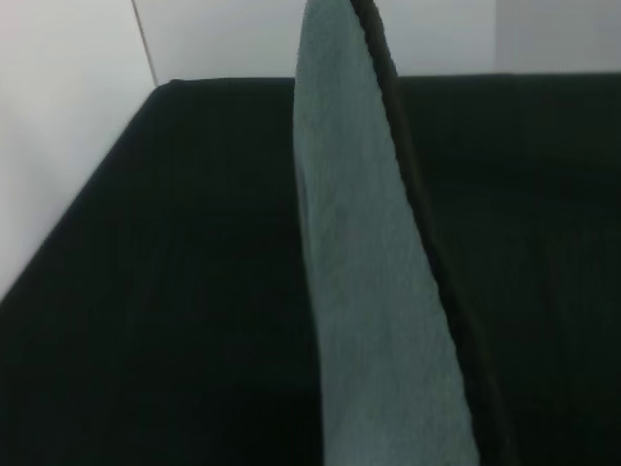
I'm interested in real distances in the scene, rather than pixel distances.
Measured point to point, point (31, 106) and point (525, 68) are 19.8 inches apart.
As the crow flies, point (456, 60) to point (102, 165) is 15.1 inches.
The extra depth of point (456, 60) over point (31, 106) is 7.3 inches.
From where the picture was taken, point (525, 68) is about 32.7 inches away.
